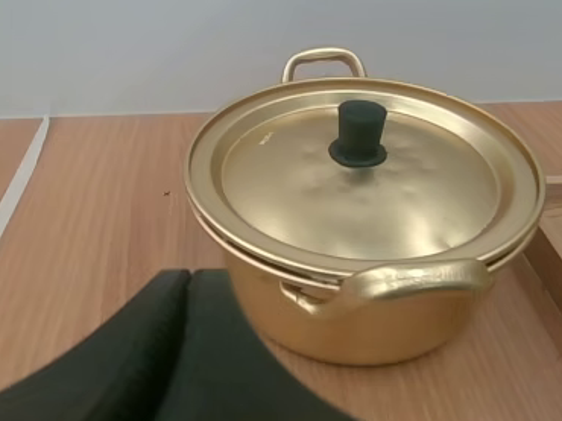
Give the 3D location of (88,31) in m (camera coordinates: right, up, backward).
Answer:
(-0.148, 0.138, -0.442)

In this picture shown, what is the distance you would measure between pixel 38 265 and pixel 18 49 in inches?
8.01

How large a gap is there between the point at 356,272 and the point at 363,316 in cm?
4.5

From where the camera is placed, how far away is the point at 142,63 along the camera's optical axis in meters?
0.461

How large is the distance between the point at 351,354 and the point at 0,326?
0.574 ft

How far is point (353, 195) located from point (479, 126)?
97 millimetres

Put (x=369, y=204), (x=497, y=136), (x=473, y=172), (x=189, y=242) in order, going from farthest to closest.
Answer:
(x=189, y=242) > (x=497, y=136) > (x=473, y=172) > (x=369, y=204)

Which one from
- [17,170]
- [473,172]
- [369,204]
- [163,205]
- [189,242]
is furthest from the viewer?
[17,170]

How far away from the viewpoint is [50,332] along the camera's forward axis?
0.968 ft

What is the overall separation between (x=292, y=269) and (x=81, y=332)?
0.128 m

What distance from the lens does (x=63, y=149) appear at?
43.9 cm

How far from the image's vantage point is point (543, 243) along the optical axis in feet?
1.067

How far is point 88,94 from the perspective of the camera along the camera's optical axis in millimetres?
474

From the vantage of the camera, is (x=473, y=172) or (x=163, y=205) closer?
(x=473, y=172)

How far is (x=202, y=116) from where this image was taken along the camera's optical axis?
1.597 ft

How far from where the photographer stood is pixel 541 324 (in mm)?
305

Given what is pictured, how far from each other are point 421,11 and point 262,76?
0.445ft

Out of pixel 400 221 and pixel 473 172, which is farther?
pixel 473 172

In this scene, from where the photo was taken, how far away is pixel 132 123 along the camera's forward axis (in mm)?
476

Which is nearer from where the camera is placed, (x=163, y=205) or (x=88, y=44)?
(x=163, y=205)

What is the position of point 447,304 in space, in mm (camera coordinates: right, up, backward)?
(68, -38, -248)

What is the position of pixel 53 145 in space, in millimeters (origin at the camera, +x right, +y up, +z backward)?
(-175, 50, -446)

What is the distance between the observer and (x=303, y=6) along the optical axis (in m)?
0.445
